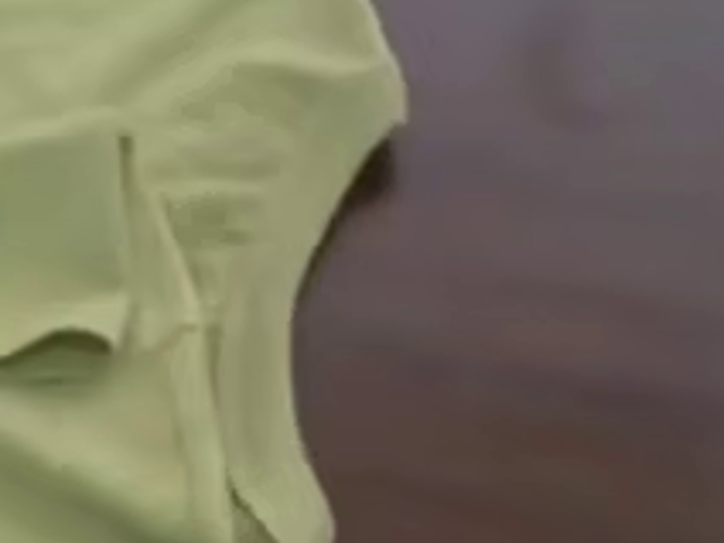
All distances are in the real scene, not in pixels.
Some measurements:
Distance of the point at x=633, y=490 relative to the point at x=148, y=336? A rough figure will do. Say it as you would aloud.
Twelve centimetres
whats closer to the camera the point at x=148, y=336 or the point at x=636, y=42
The point at x=148, y=336
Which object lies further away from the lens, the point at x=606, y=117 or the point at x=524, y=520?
The point at x=606, y=117
